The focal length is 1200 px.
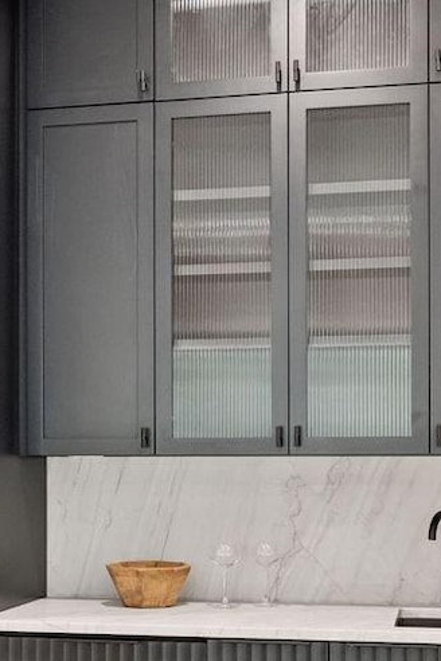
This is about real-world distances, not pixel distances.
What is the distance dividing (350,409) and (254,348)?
32cm

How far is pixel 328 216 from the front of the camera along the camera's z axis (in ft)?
11.3

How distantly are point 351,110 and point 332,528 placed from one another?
124cm

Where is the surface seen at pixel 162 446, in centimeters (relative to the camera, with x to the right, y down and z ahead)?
(-17, 34, 347)

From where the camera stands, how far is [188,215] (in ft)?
11.6

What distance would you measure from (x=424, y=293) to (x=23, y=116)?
51.4 inches

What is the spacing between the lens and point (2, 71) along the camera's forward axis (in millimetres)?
3526

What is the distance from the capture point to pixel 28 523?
12.0ft

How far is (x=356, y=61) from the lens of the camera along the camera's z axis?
3471 millimetres

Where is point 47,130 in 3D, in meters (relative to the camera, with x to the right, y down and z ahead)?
(-0.52, -0.60, 3.63)

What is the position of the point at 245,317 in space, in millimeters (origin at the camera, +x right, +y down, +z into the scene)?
(71, -36, 3472)

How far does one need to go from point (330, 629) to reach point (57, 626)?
74 cm

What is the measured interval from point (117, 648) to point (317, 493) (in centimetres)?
85

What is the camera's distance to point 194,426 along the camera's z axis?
346 centimetres

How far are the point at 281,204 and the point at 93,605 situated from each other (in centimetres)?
131

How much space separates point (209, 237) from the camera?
3514mm

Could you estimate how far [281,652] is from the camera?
3.08 metres

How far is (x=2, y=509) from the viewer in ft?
11.2
